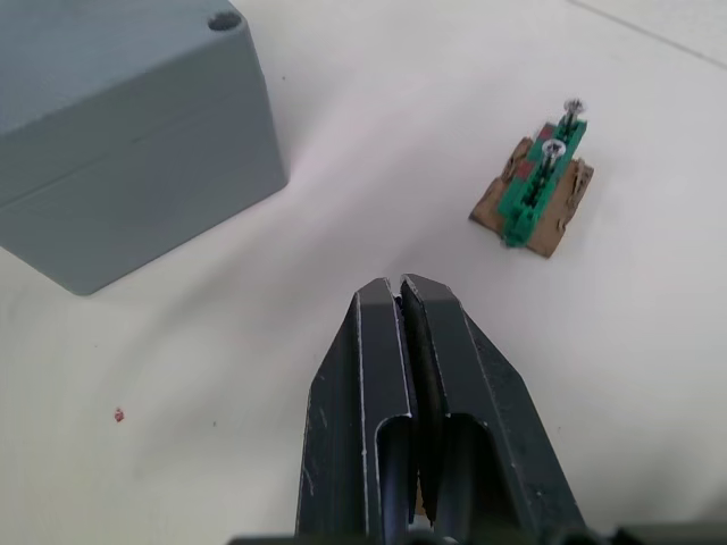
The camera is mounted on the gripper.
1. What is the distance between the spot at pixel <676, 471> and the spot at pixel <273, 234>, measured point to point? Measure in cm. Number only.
12.1
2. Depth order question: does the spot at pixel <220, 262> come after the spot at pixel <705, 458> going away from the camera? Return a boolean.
true
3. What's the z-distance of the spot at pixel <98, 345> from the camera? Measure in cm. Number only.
12.3
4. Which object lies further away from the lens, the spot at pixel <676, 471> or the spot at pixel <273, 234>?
spot at pixel <273, 234>
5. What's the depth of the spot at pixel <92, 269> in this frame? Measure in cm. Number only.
12.4
